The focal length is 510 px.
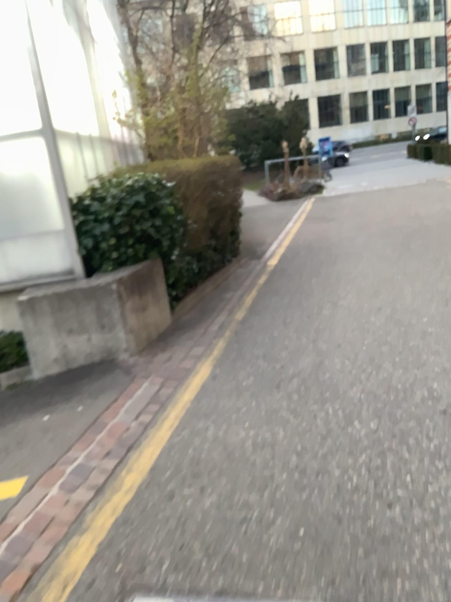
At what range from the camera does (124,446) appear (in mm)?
2779

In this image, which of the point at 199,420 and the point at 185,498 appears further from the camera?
the point at 199,420

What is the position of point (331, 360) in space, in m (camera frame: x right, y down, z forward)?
(0.75, 0.46, 3.55)

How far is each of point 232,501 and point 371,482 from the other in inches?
23.7

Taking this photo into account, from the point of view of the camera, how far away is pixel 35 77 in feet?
12.1

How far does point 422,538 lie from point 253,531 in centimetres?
62

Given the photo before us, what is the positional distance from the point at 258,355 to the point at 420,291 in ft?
5.87

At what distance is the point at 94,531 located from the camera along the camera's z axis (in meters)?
2.11

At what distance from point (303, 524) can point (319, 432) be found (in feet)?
2.30

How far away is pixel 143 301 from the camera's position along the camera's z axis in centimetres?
436

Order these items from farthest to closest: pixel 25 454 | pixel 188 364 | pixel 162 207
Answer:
1. pixel 162 207
2. pixel 188 364
3. pixel 25 454

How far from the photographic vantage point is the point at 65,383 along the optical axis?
3.76 metres

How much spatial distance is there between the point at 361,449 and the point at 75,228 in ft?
9.03

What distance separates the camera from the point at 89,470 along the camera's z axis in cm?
258

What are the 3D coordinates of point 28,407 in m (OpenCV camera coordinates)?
(-1.34, 0.77, 3.45)

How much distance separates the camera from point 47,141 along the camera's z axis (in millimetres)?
3797

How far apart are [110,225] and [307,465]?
8.49 ft

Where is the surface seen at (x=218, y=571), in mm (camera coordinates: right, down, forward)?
(-21, 982, 1799)

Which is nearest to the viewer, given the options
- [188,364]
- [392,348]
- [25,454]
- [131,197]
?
[25,454]

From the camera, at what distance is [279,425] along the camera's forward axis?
2.77 metres

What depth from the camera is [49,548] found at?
2051mm

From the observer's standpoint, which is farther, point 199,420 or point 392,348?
point 392,348

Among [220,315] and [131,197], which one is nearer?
[131,197]
